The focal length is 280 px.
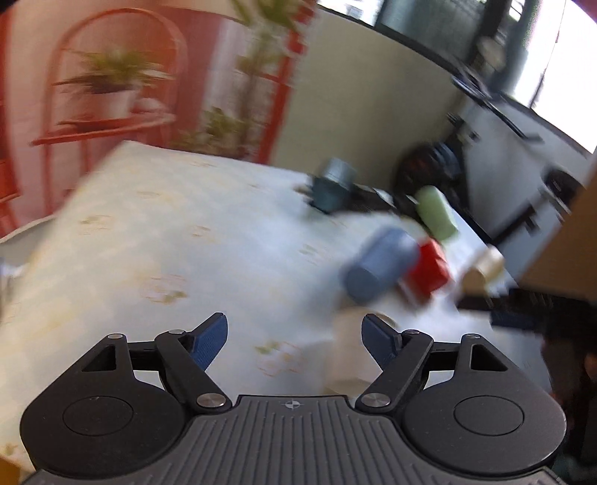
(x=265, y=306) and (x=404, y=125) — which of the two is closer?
(x=265, y=306)

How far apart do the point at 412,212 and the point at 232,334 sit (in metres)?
0.464

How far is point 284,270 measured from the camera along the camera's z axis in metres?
0.333

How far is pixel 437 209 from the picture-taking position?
50.7cm

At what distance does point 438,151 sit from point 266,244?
4.041ft

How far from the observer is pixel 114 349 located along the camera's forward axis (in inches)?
3.13

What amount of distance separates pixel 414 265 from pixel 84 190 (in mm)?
487

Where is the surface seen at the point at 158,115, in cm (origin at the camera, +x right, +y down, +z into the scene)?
(-41.3, -41.9, 70.5)

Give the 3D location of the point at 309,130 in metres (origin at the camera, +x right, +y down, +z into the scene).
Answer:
(0.084, -0.633, 1.349)

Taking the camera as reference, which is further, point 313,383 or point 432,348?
point 313,383

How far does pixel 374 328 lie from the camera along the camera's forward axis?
4.72 inches

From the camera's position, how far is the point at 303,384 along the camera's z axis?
0.230m

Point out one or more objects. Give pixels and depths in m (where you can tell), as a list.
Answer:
- counter (187,231): 0.330 m
- blurred white cup (349,347)

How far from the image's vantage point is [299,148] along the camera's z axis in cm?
141.1

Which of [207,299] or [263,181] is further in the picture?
[263,181]

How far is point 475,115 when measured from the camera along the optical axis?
1.190 metres

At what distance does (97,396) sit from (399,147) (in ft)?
5.679

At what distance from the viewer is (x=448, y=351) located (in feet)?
0.278
